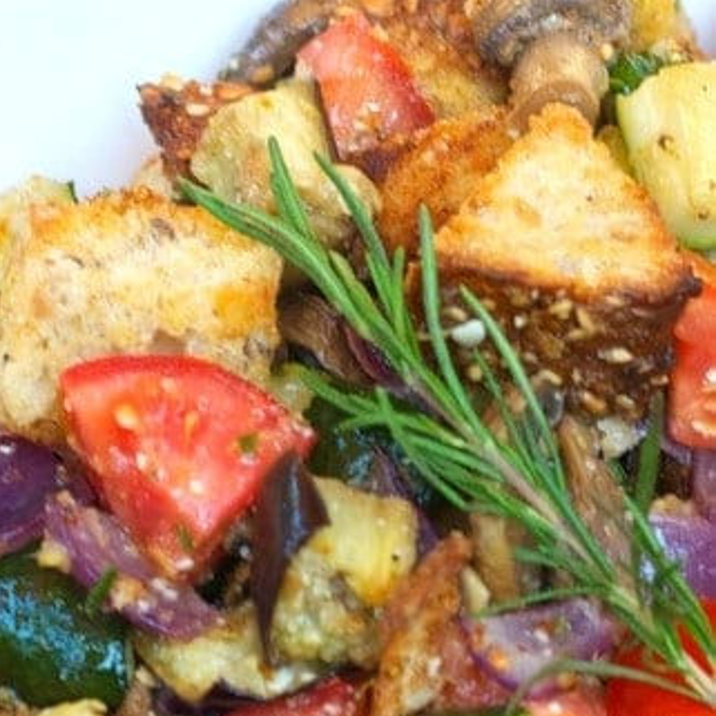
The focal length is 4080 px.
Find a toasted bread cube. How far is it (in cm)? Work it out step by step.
Location: (572, 266)
Opposite edges: (511, 146), (643, 415)
Span in pixels = √((643 − 511)² + (415 − 146)²) = 300 px
True span ≈ 3.8 cm
Distance = focal length × true span ÷ span in pixels = 4080 × 3.8 ÷ 300 = 51.7 cm
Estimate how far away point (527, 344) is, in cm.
51.6
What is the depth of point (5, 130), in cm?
59.0
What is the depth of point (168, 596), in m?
0.503
